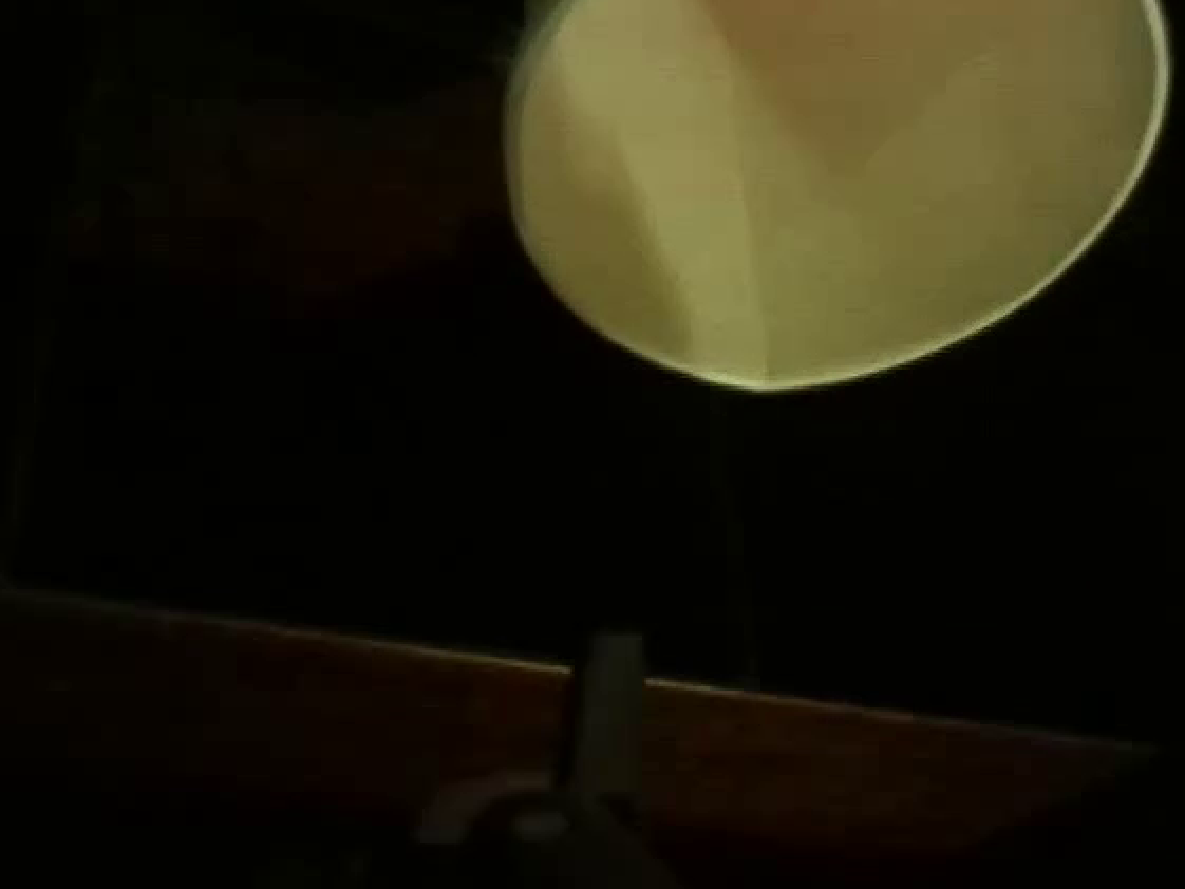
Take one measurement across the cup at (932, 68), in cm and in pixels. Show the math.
True span ≈ 7.9 cm
Edges: (508, 68), (1171, 68)
Apparent span = 1171 − 508 = 663 px
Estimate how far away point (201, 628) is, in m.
0.225
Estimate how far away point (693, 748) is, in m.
0.277
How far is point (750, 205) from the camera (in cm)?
23.4
